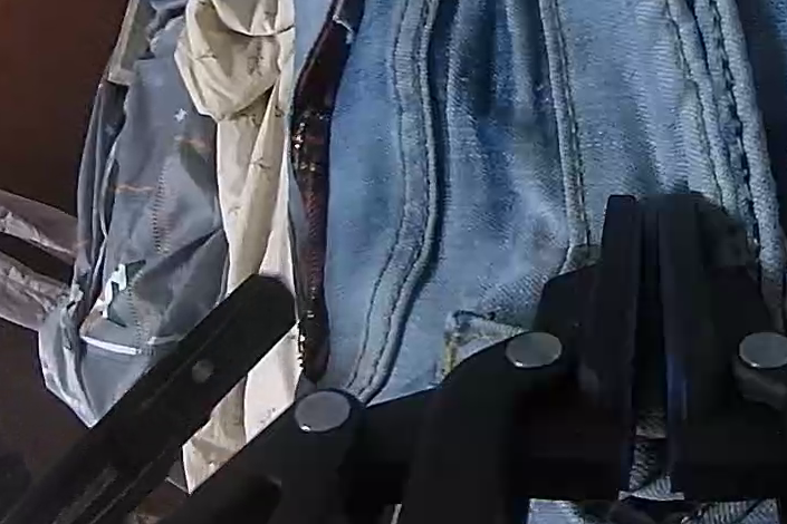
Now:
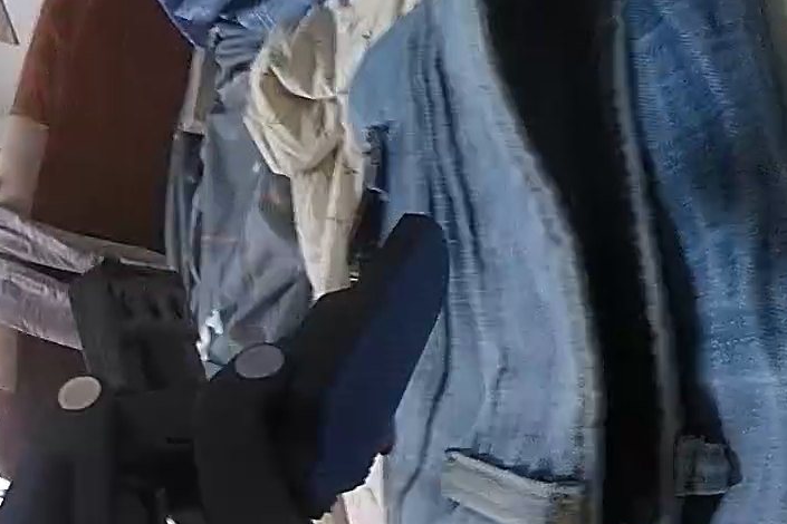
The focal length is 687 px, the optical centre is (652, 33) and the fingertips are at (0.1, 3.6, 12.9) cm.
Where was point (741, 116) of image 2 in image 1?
out of view
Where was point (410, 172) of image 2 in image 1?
[401, 3]
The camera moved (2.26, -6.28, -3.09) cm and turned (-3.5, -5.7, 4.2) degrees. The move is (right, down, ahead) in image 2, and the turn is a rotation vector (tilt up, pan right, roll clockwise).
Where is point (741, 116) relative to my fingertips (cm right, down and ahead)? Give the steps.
In image 1: out of view, so can't triangulate
Estimated depth ≈ 14.1 cm
Right of the camera = (x − centre x) × depth / focal length = (741 − 652) × 14.1 / 687 = 1.8 cm
Down from the camera = (y − centre y) × depth / focal length = (116 − 33) × 14.1 / 687 = 1.7 cm
From the fingertips = (right, down, depth) − fingertips = (1.8, 1.7, 14.1) − (0.1, 3.6, 12.9) = (1.7, -1.9, 1.2) cm
Would closing now pinch that exact spot? no
